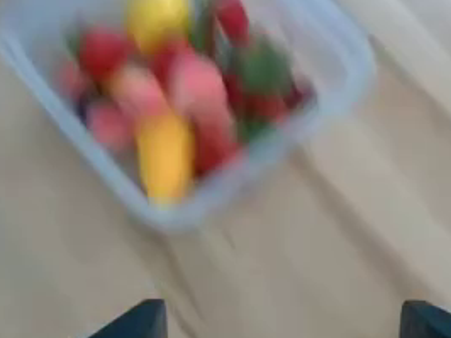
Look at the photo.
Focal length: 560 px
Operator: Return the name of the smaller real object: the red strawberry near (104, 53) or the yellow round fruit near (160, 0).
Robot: The red strawberry
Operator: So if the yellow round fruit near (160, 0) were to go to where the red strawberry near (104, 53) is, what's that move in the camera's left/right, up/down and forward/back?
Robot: 3.2 centimeters to the left; 3.8 centimeters down; 1.3 centimeters back
